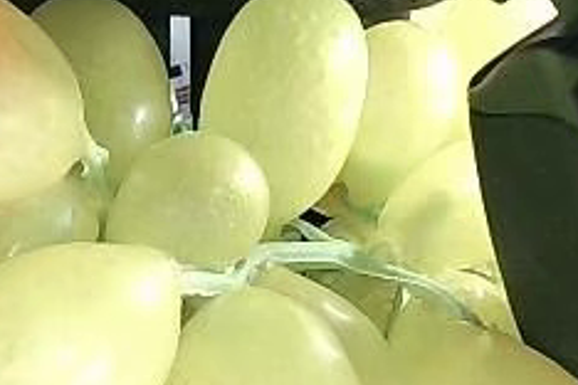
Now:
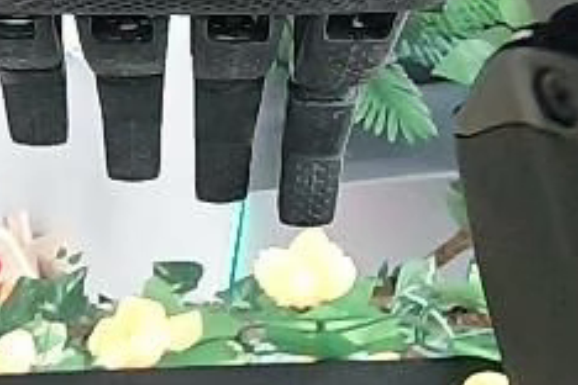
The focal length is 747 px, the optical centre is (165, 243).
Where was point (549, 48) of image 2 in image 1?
on the gripper
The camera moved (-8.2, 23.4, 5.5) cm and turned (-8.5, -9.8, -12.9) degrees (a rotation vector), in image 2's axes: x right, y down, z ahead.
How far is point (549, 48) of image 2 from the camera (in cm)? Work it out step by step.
In image 1: it moves with the camera, so can't triangulate
Depth by eye ≈ 6.1 cm
